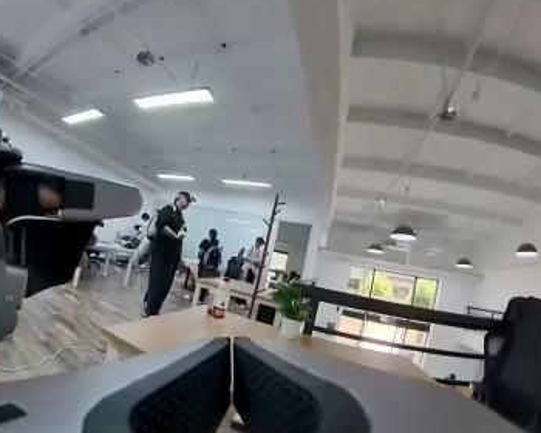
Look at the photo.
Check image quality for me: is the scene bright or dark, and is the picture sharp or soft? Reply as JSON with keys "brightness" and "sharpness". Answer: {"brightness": "bright", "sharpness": "soft"}
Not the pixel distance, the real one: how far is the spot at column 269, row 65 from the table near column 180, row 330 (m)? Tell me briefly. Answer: Roughly 3.49 m in a straight line.
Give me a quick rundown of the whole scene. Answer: It's a large, open, white-walled office or workshop space seen from a tilted wide-angle camera, with dark gripper jaws at the bottom edge. A wooden table with a potted plant and a bottle sits just ahead, and a person in dark clothes and a cap stands to the left. More people and desks are in the background, and a big window is on the right.
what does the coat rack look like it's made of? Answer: The coat rack looks like it's made of dark wood.
